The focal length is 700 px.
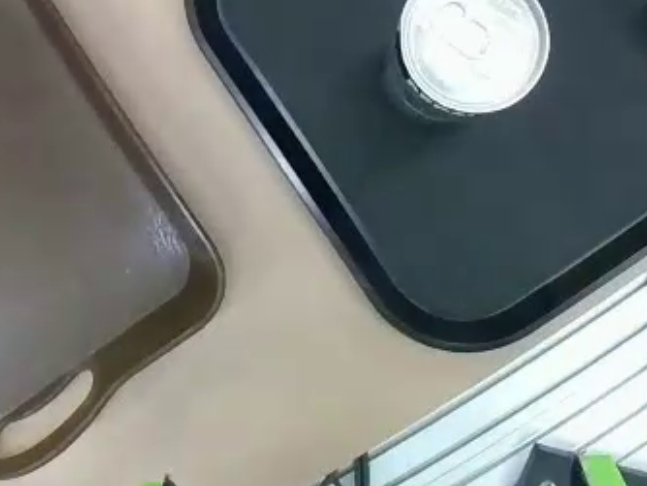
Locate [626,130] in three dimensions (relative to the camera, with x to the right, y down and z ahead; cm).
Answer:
(16.2, -6.3, 34.9)

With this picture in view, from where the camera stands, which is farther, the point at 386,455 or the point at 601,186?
the point at 386,455

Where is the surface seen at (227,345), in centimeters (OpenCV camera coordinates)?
(-5.2, 5.5, 37.0)

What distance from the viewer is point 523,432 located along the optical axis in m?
0.53

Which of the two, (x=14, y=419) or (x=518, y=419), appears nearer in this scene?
(x=14, y=419)

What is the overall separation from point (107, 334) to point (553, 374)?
0.34 m

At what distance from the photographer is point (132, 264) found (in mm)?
362

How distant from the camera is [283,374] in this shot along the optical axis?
37.2 centimetres

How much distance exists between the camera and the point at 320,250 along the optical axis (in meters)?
0.36

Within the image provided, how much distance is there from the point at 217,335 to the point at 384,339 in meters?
0.09

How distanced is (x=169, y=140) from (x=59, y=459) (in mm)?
198

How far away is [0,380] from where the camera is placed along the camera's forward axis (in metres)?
0.37

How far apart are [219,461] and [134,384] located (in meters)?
0.07

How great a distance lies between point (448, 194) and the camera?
0.36 m

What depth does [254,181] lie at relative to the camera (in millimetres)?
358

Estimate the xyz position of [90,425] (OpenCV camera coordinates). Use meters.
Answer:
(-0.124, 0.094, 0.345)

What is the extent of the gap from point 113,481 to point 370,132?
9.75 inches

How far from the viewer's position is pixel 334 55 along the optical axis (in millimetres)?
347

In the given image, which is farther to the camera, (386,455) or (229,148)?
(386,455)

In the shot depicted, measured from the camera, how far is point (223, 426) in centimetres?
37.7

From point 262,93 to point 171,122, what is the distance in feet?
0.16
